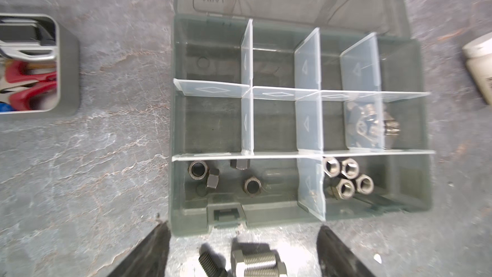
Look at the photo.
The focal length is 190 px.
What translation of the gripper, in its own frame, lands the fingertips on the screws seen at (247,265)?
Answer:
Right by 0.2 inches, down by 5.2 inches, forward by 2.3 inches.
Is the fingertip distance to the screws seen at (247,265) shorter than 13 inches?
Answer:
Yes.
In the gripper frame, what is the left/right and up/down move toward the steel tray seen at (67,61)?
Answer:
Left by 6.7 inches, up by 2.3 inches.
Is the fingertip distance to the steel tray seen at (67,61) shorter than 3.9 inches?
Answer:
No.
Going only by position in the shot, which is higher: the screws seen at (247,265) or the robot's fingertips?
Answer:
The robot's fingertips.
